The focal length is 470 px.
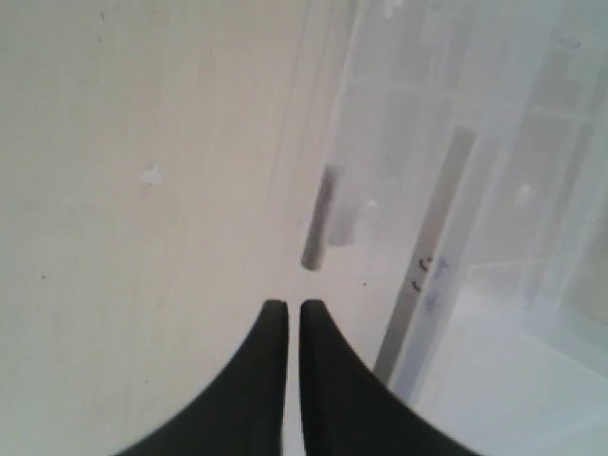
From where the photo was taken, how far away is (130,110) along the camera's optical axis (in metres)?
0.22

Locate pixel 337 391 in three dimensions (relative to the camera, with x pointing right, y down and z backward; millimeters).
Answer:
(6, 30, -76)

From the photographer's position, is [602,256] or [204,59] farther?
[602,256]

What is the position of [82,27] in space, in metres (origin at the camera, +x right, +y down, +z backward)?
(-0.090, -0.073, -0.192)

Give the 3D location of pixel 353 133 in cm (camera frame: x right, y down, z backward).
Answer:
(3.5, -5.1, -32.0)

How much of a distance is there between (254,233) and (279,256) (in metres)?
0.03

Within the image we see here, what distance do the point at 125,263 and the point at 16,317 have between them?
2.03 inches

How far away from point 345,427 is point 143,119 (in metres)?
0.19

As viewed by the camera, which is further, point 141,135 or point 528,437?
point 528,437

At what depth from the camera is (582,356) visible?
1.712ft

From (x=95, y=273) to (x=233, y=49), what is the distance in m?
0.13

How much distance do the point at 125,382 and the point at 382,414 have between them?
233 mm

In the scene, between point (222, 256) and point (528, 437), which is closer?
point (222, 256)

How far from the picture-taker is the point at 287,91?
27.4 centimetres

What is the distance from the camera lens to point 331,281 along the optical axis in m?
0.37

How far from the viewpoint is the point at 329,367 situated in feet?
0.28

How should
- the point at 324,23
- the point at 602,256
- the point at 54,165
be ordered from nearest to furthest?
the point at 54,165 → the point at 324,23 → the point at 602,256

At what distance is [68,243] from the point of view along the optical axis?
0.22 meters

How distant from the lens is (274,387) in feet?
0.26

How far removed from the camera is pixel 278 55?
261 mm

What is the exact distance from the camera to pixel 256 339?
94mm

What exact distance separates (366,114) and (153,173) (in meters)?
0.15

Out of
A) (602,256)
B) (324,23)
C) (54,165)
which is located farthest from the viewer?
(602,256)
